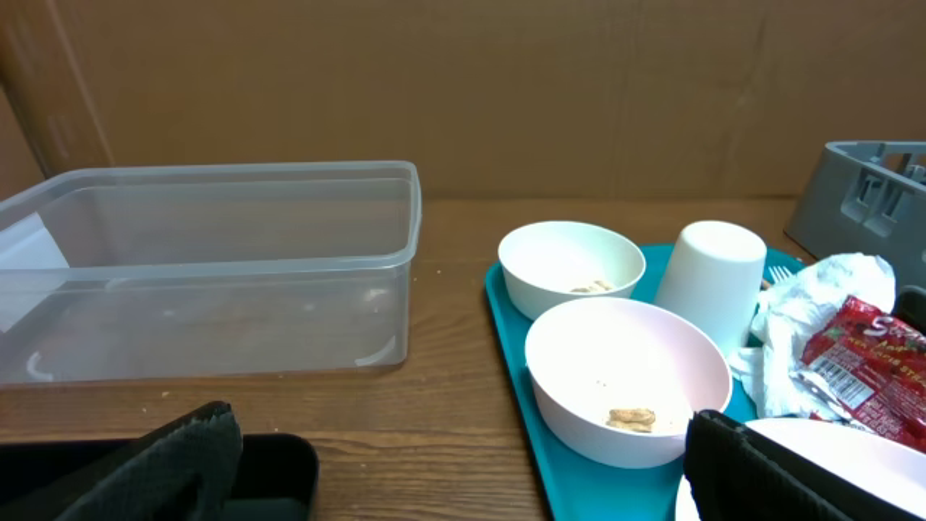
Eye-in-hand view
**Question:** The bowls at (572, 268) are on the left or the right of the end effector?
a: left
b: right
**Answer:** b

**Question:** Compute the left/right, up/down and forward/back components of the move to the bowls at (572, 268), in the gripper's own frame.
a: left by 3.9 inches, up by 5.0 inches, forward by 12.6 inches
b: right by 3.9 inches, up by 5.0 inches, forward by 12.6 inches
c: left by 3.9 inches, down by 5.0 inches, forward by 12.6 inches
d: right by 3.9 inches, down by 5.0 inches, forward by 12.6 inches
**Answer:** d

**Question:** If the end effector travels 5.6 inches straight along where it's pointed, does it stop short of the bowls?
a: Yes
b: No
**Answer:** a

